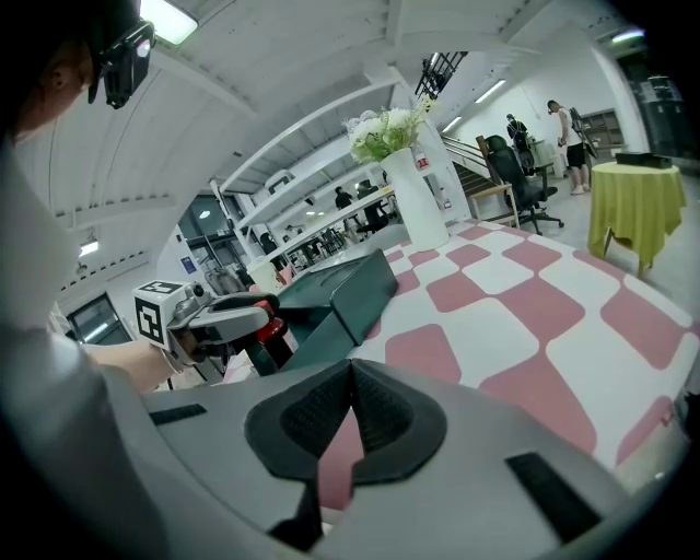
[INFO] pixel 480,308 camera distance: 15.8 cm
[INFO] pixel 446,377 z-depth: 11.7 cm
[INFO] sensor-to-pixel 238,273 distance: 459.9 cm
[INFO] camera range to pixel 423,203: 33.7 cm
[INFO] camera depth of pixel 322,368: 9.3 cm
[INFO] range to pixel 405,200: 35.3 cm
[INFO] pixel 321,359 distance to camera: 17.5 cm
